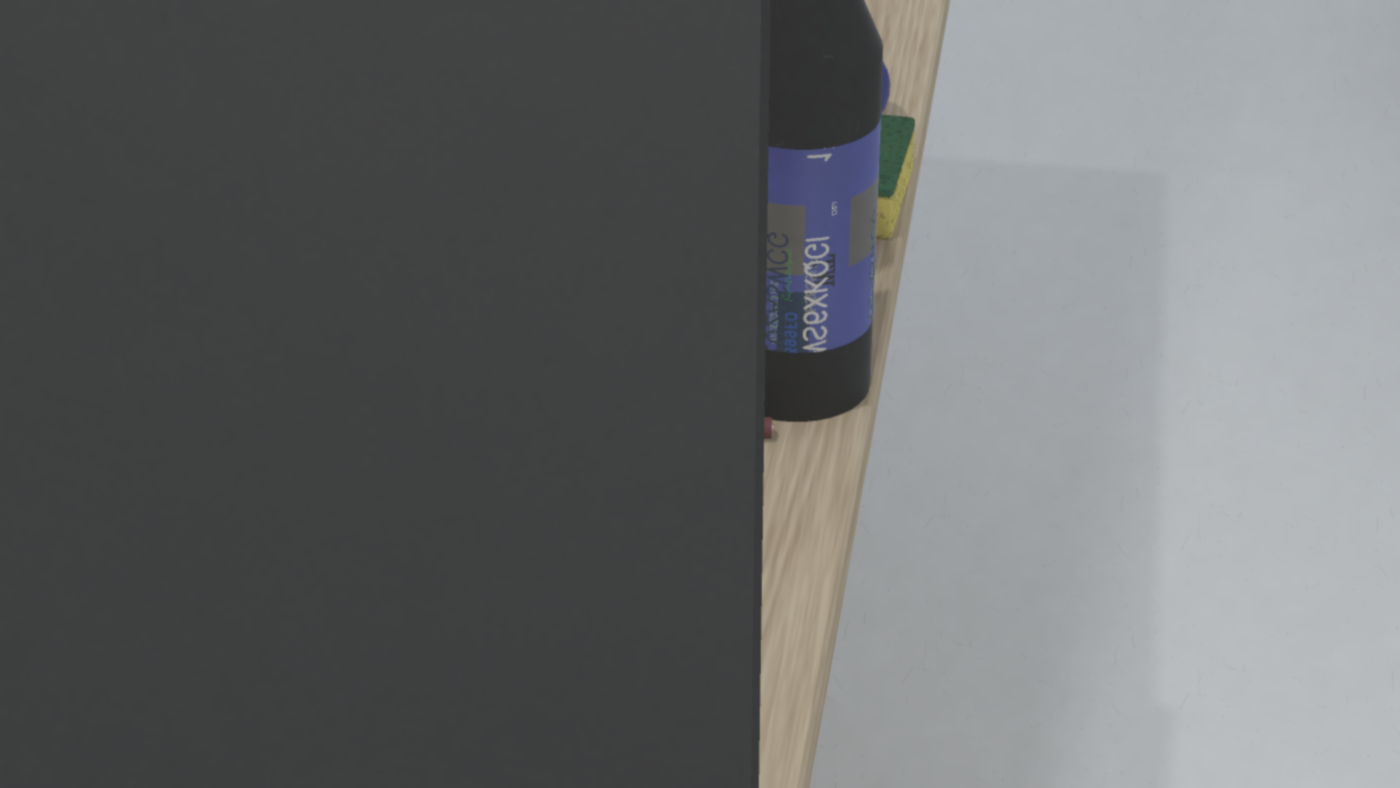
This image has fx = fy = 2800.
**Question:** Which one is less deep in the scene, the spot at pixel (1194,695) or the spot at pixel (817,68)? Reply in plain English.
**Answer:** Of the spot at pixel (1194,695) and the spot at pixel (817,68), nearest the camera position is the spot at pixel (817,68).

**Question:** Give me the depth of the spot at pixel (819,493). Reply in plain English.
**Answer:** The photo places the spot at pixel (819,493) at a depth of 1.33 m.

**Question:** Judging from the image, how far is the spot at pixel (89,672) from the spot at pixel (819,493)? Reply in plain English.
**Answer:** The distance from the spot at pixel (89,672) to the spot at pixel (819,493) is 0.54 m.

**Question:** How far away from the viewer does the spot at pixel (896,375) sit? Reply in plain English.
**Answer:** Seen from the camera, the spot at pixel (896,375) lies at a depth of 2.56 m.

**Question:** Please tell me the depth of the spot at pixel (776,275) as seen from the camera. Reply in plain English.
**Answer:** The spot at pixel (776,275) appears at a camera distance of 1.34 m.

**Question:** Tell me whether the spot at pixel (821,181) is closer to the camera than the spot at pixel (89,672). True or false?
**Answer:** false

